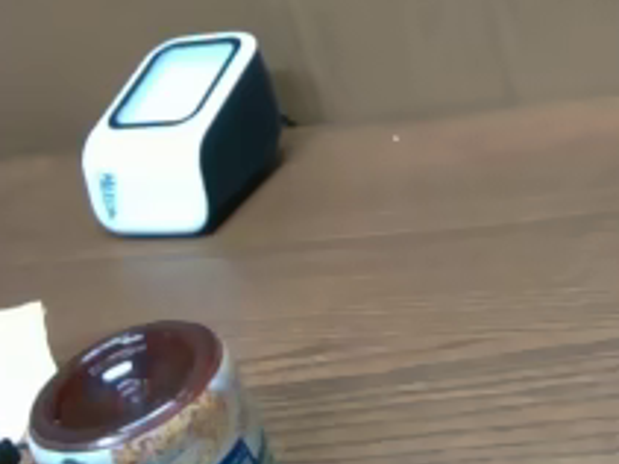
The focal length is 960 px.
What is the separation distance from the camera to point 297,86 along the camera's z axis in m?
0.713

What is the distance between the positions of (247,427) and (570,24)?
14.91 inches

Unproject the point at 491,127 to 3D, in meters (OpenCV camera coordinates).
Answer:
(0.122, -0.069, 0.625)

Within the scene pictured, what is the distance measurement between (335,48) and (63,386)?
0.396 m

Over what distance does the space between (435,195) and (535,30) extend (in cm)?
14.2

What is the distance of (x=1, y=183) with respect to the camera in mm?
805

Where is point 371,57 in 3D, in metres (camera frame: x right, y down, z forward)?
(0.045, -0.124, 0.675)

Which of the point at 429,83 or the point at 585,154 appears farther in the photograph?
the point at 429,83

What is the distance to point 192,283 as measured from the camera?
22.23 inches

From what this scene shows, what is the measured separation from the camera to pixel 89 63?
2.574ft

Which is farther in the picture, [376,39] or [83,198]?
[83,198]

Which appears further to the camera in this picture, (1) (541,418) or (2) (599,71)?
(2) (599,71)

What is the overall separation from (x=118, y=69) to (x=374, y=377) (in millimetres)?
429

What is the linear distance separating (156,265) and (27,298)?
3.03 inches

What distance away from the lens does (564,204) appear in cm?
50.9

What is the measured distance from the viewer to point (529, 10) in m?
0.607

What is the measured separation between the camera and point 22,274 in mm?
643

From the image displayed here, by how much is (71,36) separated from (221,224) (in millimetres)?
252

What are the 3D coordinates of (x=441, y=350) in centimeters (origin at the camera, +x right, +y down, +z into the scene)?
(6.1, 5.3, 43.4)

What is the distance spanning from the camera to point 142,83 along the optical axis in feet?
2.143

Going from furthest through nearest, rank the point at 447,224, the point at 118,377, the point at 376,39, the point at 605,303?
the point at 376,39 → the point at 447,224 → the point at 605,303 → the point at 118,377

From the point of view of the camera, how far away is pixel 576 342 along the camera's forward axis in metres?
0.408

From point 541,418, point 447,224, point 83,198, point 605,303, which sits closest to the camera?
point 541,418
